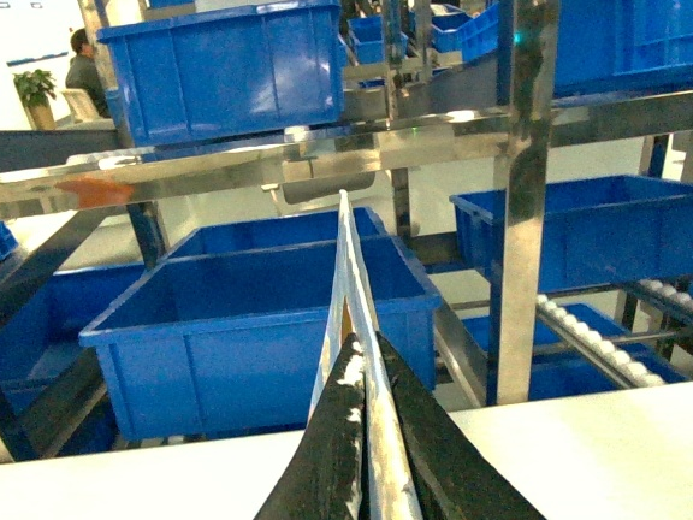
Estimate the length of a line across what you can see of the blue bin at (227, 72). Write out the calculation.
Actual size ~ 31.7 cm
Edge pixels: (121, 88), (337, 57)
Size in the image = sqrt((337 - 121)**2 + (88 - 57)**2) = 218 px
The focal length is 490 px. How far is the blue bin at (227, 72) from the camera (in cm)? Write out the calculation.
Distance = focal length * actual size / size in the image = 490 * 31.7 / 218 = 71.3 cm
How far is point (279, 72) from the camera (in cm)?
69.9
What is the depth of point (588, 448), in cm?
51.1
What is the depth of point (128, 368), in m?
0.635
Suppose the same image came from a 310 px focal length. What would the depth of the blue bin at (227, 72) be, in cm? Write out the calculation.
Distance = focal length * actual size / size in the image = 310 * 31.7 / 218 = 45.1 cm
